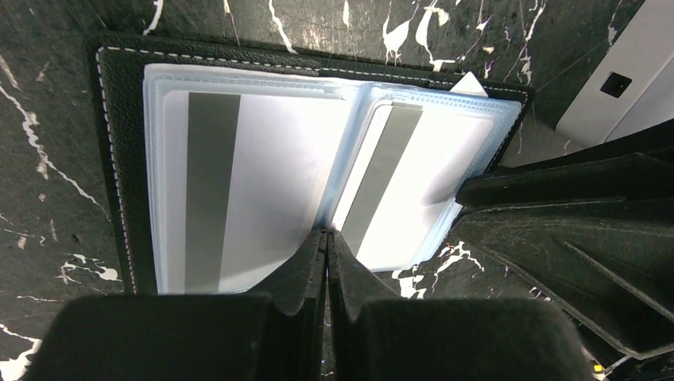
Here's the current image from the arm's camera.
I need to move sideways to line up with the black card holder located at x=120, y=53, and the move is 4.9 cm to the left.
